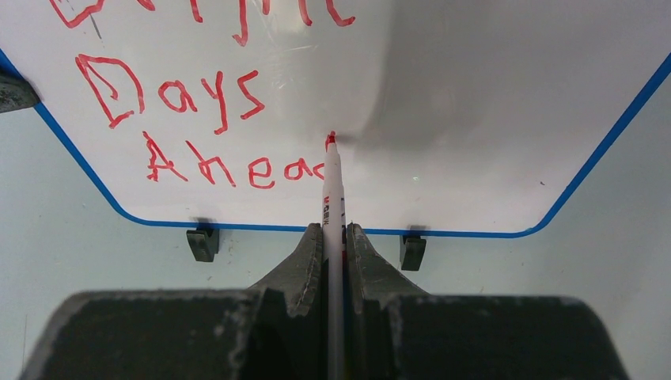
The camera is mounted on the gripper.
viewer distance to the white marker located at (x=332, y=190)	14.4 cm.
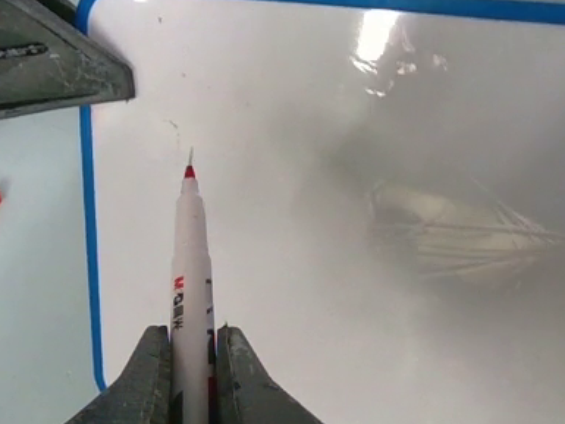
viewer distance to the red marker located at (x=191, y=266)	14.5 cm.
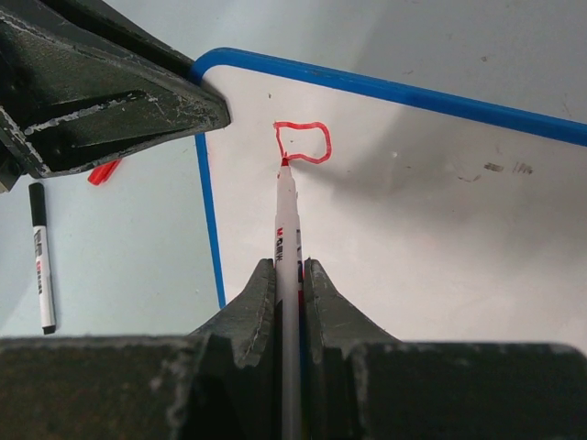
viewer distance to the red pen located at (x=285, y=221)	14.6 cm.
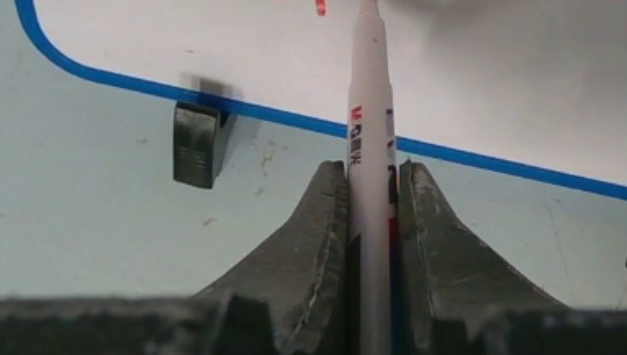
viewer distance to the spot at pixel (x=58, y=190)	24.4 cm.
